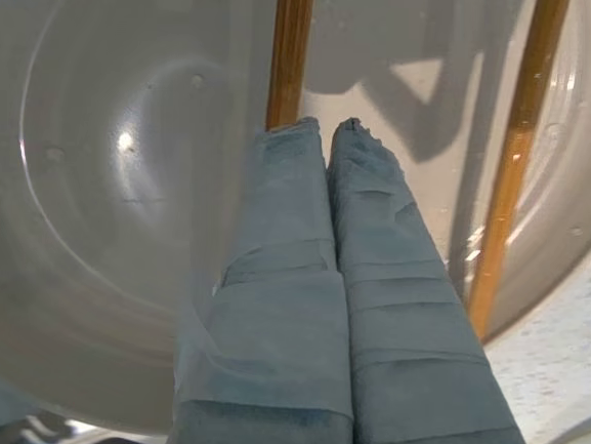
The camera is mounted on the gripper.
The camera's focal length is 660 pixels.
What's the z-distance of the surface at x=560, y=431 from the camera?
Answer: Around 13.5 in
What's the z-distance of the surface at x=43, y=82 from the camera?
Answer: Around 6.2 in
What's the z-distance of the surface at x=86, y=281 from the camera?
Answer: Around 7.6 in
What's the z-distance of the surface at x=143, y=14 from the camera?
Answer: Around 6.1 in
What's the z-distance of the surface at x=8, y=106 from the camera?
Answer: Around 6.1 in
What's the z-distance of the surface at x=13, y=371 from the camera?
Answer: Around 7.3 in
